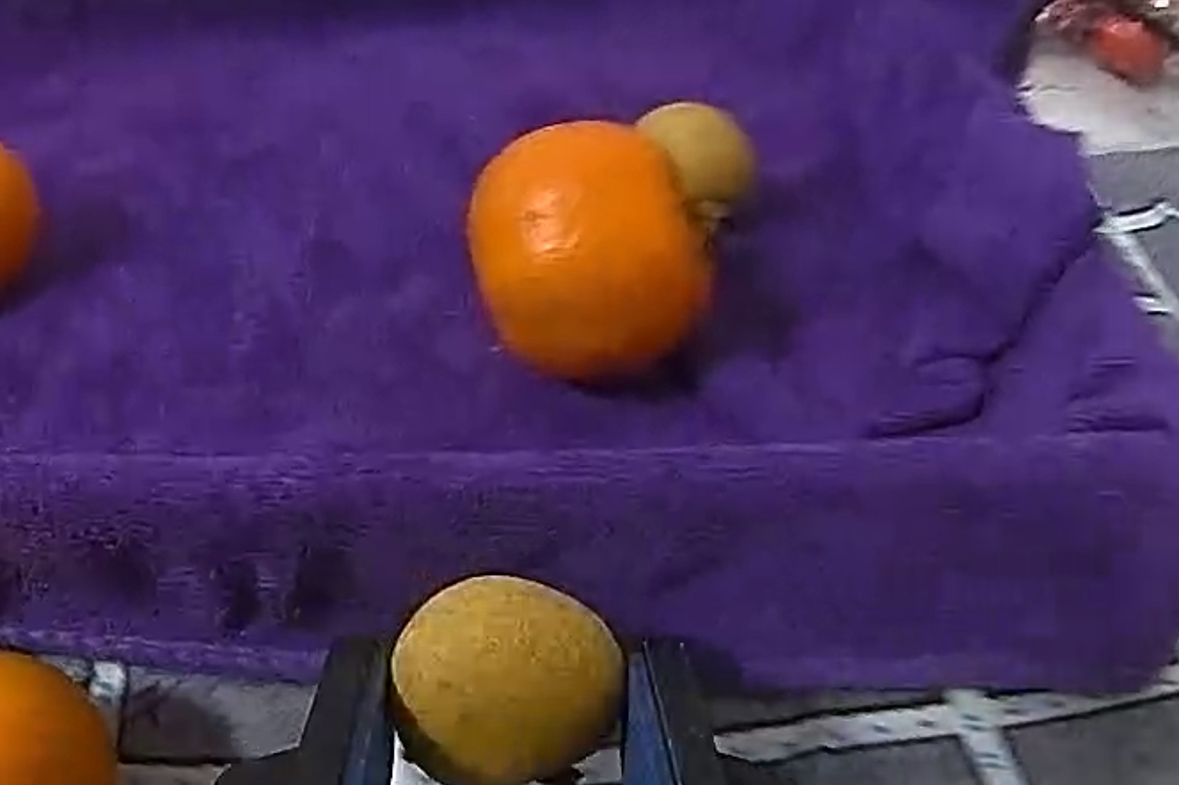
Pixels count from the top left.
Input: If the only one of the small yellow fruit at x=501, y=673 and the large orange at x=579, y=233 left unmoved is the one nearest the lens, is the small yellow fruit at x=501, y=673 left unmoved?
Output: Yes
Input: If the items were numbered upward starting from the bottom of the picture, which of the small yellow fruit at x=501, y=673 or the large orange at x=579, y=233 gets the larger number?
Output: The large orange
